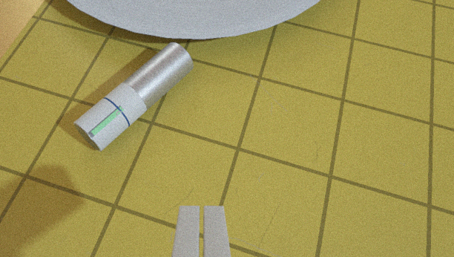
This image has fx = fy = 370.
how far is it point (26, 121) to the battery at (134, 97)
I need it in mm. approx 59 mm
the depth at the battery at (134, 97) (mm)? 170 mm.
What distance is there between point (222, 23) and point (286, 72) (mm)? It's about 44 mm.
Need depth of point (26, 121) from the camera. I need it in mm. That's 178 mm.
Give the depth of point (292, 226) relative to the camera. I need it in mm. 165 mm, roughly.
Depth to point (147, 106), please. I need it in mm. 176 mm, roughly.
